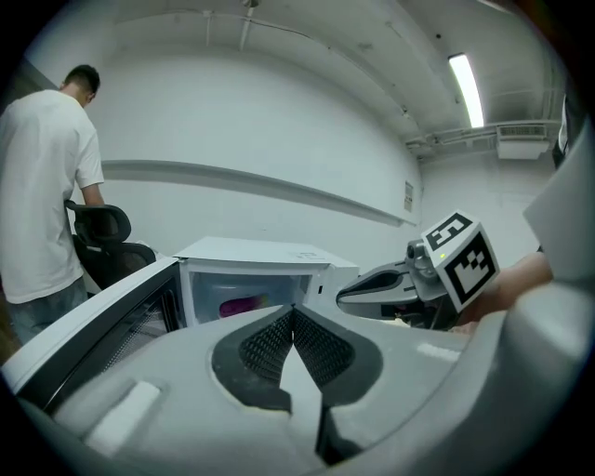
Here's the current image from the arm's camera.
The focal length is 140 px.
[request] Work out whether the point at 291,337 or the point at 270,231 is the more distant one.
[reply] the point at 270,231
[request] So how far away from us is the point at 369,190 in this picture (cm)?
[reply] 183.6 centimeters
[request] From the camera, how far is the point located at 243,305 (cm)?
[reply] 37.8 centimeters
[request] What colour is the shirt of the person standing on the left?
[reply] White
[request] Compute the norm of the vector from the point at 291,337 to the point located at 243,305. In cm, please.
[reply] 34.7 centimeters
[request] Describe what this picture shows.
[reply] A wide-angle view over a gripper's fingers shows an open white appliance that looks like a microwave with something pink or purple inside, a second gripper carrying a cube with black-and-white markers, and a person standing by an office chair.
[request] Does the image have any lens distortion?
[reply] Yes, strong fisheye distortion
